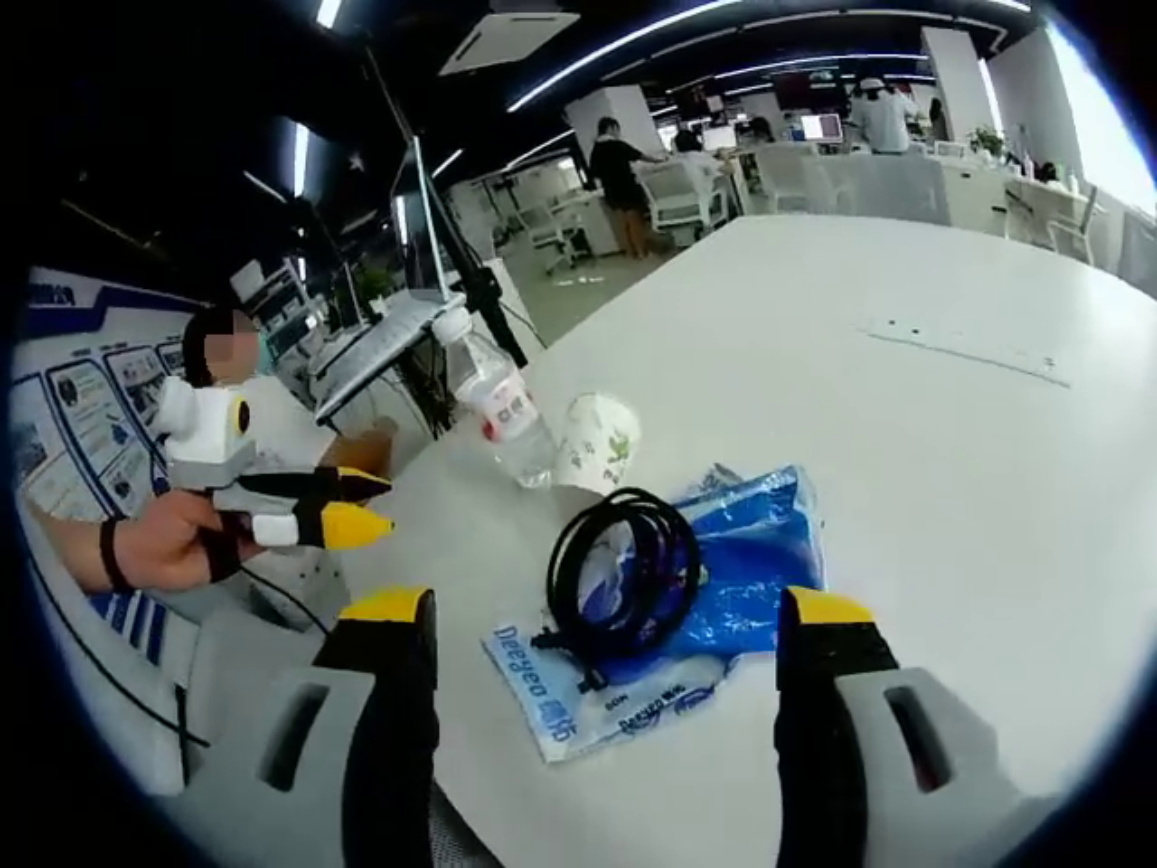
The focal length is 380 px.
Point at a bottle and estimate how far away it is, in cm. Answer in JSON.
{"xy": [483, 378], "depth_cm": 29.2}
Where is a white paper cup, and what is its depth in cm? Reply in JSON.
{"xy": [601, 429], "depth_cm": 29.1}
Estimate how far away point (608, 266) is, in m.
3.747
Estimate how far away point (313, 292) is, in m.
3.625
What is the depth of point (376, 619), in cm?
8.1
